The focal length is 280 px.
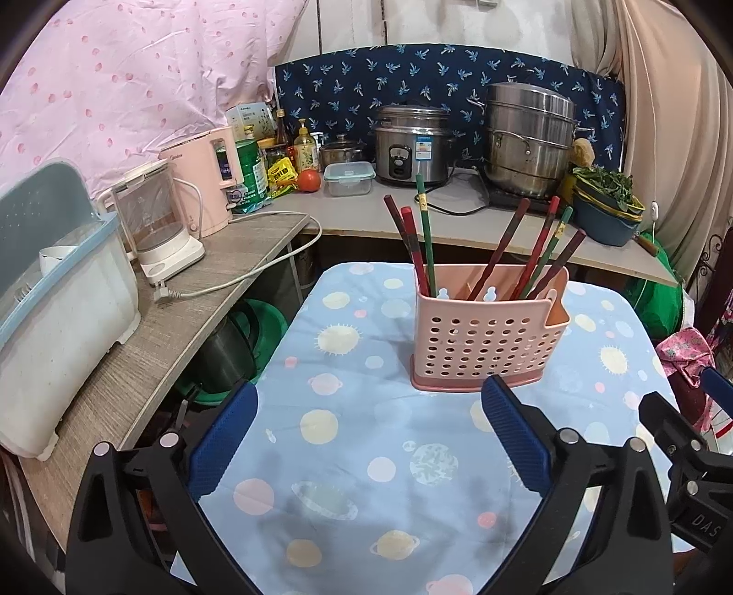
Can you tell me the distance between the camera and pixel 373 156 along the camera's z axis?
106.4cm

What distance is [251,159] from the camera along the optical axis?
2.178ft

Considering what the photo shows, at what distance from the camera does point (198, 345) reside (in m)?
0.337

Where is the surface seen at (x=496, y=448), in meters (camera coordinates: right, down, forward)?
(0.147, 0.172, 0.261)

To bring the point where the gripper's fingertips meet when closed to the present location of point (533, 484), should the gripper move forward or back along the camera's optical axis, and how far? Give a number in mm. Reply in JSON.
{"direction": "back", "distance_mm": 72}

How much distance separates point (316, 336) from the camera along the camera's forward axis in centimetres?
42.5

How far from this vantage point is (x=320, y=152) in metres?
0.967

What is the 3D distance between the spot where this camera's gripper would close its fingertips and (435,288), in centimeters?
19.0

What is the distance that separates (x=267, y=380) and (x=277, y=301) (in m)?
0.439

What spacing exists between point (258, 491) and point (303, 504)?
5.3 centimetres

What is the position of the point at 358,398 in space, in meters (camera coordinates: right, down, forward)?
(-0.011, 0.126, 0.335)

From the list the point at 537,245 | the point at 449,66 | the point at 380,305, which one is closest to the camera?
the point at 537,245

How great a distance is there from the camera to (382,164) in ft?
2.663

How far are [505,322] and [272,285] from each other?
0.633 meters

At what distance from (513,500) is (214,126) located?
1146 mm

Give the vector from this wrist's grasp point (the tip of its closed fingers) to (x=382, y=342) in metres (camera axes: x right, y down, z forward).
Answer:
(0.023, 0.031, 0.278)

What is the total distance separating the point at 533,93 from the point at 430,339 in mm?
688

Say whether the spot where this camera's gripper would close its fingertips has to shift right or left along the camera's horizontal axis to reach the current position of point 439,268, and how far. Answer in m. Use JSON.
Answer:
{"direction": "right", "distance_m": 0.079}

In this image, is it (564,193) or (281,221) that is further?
(564,193)

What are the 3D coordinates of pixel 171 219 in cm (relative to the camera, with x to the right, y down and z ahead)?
(-46.9, -18.5, 53.8)

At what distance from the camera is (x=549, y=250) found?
25.6 cm

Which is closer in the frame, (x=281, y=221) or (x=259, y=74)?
(x=281, y=221)

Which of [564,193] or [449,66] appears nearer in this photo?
[564,193]

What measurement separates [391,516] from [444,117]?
37.28 inches

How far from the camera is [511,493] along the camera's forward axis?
21.6 centimetres

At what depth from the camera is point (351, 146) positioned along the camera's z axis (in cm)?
95.0

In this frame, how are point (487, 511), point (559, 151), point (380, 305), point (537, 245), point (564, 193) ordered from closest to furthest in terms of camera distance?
point (487, 511), point (537, 245), point (380, 305), point (559, 151), point (564, 193)
